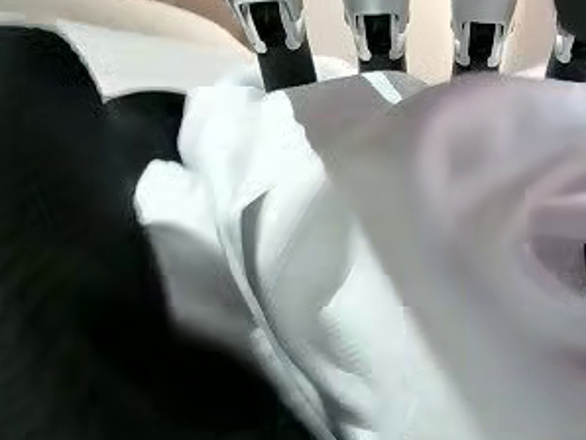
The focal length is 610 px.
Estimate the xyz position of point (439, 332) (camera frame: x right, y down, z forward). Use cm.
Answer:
(2.3, 1.8, 9.2)

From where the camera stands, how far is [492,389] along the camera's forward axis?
91 mm

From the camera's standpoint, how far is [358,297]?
10.0 cm

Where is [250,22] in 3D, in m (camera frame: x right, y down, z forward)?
(-0.007, -0.039, 0.130)

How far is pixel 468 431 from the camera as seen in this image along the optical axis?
0.092 metres

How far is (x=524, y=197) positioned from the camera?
102 millimetres

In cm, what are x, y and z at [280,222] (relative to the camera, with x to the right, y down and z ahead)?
(-0.2, 0.1, 11.2)

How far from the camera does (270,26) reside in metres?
0.130

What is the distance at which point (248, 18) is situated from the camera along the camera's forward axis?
12.9 cm

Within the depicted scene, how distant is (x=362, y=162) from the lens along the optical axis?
0.110m

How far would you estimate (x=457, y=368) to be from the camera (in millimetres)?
90

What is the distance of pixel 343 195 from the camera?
0.350ft
